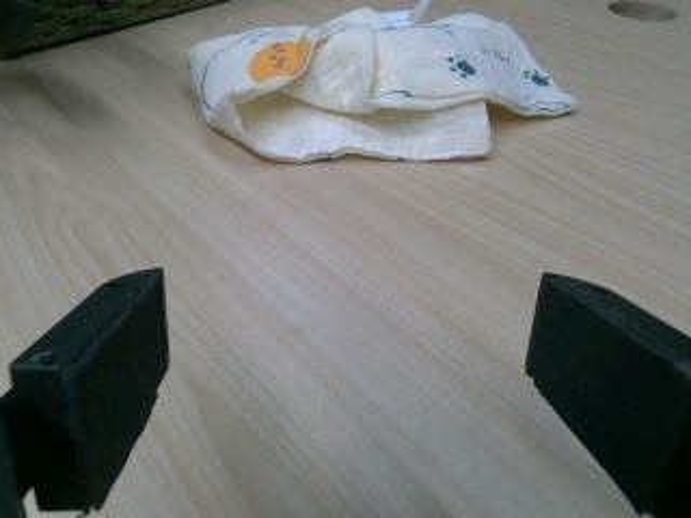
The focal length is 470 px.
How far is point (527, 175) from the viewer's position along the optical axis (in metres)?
0.232

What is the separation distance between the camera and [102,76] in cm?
29.2

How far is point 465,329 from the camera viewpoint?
168mm

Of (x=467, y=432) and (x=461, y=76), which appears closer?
(x=467, y=432)

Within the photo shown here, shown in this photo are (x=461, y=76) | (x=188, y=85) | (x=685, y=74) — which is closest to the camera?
(x=461, y=76)

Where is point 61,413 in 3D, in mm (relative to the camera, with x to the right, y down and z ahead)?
(-39, 21, 61)

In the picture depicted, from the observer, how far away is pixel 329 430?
0.141 m

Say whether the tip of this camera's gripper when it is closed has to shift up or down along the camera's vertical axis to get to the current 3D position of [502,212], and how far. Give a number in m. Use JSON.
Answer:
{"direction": "up", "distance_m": 0.027}

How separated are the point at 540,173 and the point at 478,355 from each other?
0.373ft

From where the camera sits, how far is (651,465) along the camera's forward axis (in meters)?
0.072

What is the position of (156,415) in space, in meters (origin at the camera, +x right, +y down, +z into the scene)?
(-0.059, 0.049, 0.140)

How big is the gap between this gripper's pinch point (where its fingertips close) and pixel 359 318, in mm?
59

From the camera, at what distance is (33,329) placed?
0.521 feet

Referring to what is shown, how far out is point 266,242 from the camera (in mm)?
193

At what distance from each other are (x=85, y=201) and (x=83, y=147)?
0.048 meters

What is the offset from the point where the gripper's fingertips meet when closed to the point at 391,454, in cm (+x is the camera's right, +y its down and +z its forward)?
(1.5, 5.0, 2.4)

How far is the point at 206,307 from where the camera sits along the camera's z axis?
0.555 feet

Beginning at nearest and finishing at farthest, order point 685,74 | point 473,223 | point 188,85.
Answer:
point 473,223, point 188,85, point 685,74

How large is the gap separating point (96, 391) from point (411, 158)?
0.195m

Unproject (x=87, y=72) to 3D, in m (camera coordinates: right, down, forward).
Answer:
(-0.172, -0.125, 0.297)

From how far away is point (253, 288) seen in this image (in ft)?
0.578

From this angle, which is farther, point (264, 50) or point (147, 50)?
point (147, 50)

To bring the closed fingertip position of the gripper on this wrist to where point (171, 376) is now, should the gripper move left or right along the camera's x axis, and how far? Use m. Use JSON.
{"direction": "left", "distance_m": 0.055}

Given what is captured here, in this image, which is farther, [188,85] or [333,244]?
[188,85]

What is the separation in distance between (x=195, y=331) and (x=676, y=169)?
0.776 ft
